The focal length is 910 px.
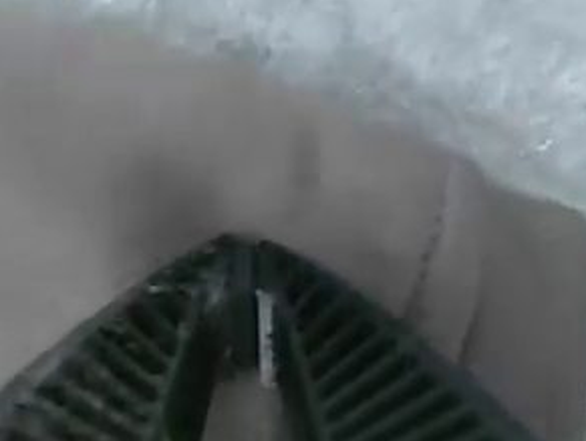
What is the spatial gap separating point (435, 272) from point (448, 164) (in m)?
0.01

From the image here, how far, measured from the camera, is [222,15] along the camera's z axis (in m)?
0.11

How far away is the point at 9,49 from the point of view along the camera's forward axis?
12.1cm

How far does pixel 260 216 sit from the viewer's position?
4.98 inches

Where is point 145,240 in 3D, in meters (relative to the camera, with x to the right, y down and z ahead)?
(-0.020, 0.003, 0.127)

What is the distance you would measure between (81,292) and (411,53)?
0.06 metres

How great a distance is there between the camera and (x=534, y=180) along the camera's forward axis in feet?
0.40

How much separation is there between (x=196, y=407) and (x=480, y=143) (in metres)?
0.05

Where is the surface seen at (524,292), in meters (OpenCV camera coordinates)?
(0.032, 0.010, 0.127)

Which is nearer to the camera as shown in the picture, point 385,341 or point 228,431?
point 385,341

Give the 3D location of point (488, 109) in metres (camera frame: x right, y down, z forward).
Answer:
(0.026, -0.014, 0.119)

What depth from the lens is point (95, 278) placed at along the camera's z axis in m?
0.13

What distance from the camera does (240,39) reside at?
115 mm

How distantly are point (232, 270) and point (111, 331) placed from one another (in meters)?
0.02

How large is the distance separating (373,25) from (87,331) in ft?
0.17

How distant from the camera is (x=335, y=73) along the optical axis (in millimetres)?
117

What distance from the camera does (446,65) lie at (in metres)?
0.12

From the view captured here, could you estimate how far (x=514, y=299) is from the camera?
12.7 centimetres
